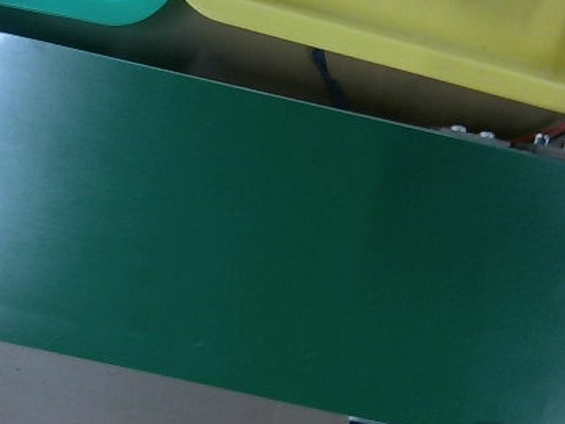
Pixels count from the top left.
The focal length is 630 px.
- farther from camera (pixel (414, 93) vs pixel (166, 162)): pixel (414, 93)
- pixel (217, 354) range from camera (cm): 31.1
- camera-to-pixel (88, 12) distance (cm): 32.3
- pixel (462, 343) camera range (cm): 32.0
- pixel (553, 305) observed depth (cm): 32.0
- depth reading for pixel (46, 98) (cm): 28.8
